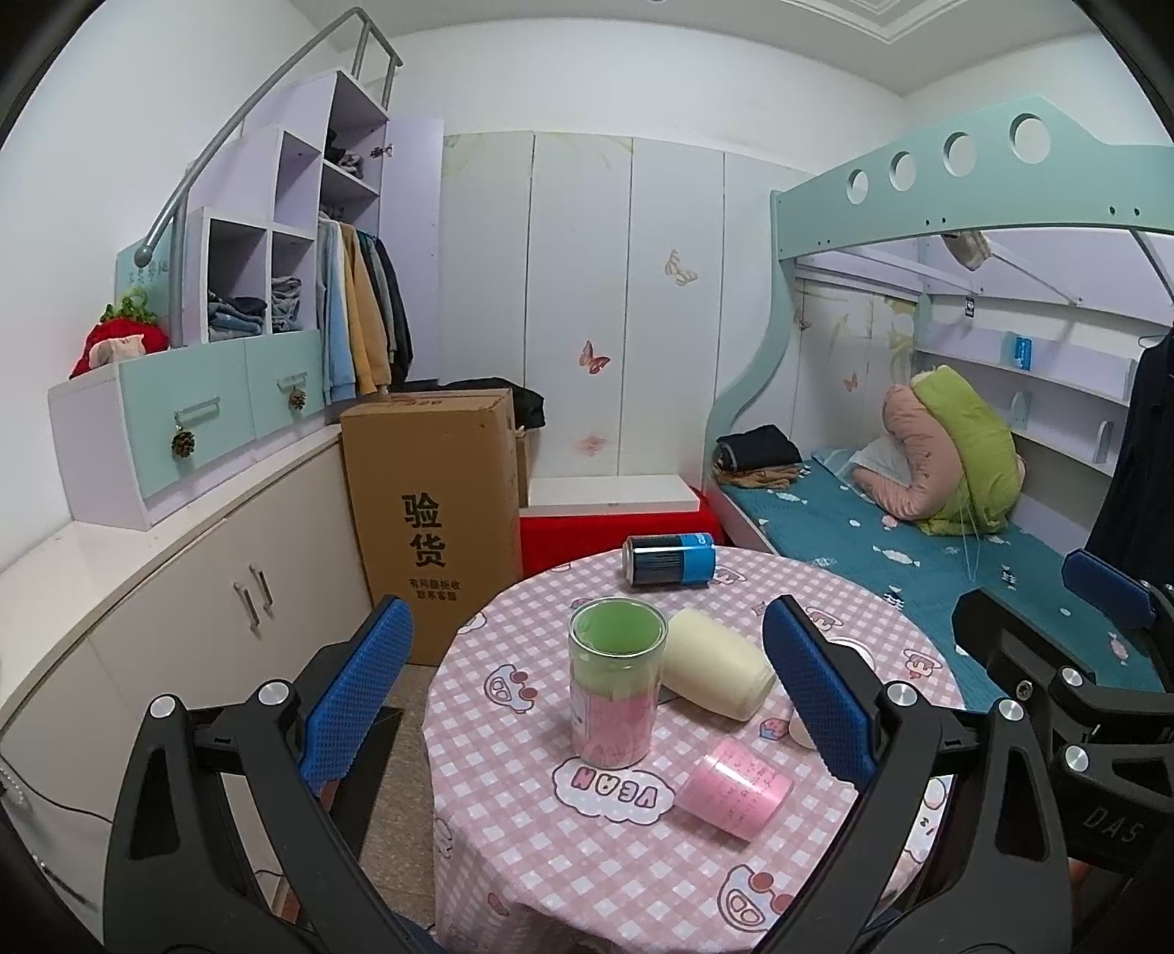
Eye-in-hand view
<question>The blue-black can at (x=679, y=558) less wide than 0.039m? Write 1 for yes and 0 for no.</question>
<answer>0</answer>
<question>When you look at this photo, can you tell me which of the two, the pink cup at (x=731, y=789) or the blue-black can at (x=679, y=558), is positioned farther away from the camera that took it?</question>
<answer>the blue-black can</answer>
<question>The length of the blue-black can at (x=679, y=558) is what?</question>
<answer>about 0.119m</answer>
